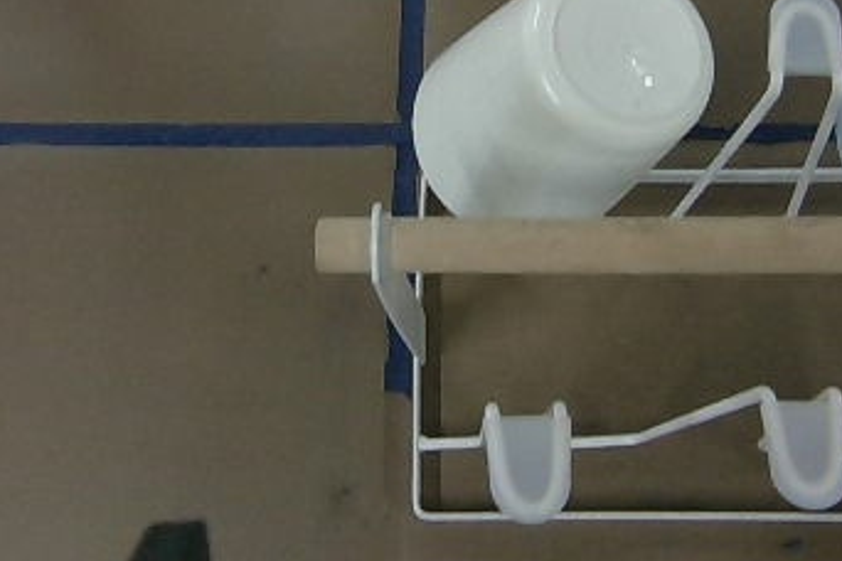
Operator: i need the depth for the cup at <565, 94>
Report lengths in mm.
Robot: 302 mm.
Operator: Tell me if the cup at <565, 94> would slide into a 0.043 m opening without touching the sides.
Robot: No.
